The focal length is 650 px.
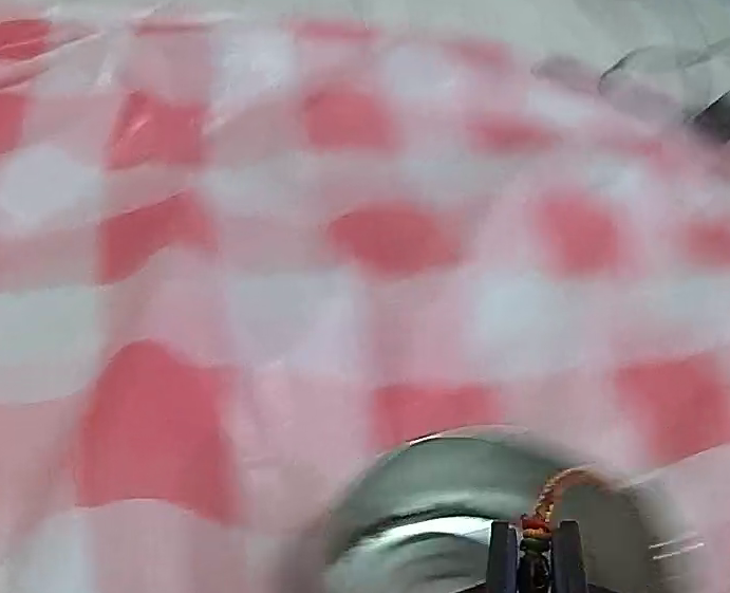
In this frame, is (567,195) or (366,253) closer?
(366,253)

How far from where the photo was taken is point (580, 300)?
0.969 ft

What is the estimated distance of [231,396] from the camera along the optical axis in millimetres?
196

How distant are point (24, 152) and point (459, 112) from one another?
259 mm

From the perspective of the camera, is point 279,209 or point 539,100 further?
point 539,100

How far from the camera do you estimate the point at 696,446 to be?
0.774ft

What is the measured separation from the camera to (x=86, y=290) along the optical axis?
22.3 centimetres

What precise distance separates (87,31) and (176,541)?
0.338 metres

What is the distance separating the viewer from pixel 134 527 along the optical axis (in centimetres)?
14.8

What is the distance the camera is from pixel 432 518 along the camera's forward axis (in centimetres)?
16.6

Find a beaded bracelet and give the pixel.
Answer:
[537,590]

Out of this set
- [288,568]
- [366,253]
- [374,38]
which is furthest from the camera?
[374,38]

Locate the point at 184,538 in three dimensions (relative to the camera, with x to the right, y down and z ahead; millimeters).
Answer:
(-47, 58, 150)

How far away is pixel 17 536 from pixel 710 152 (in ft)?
1.787

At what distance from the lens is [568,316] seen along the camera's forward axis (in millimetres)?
286

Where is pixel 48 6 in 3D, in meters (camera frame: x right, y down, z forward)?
(-0.220, -0.192, 0.365)

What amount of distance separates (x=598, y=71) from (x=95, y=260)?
1.629 feet

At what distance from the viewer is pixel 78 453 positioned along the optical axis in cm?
16.6
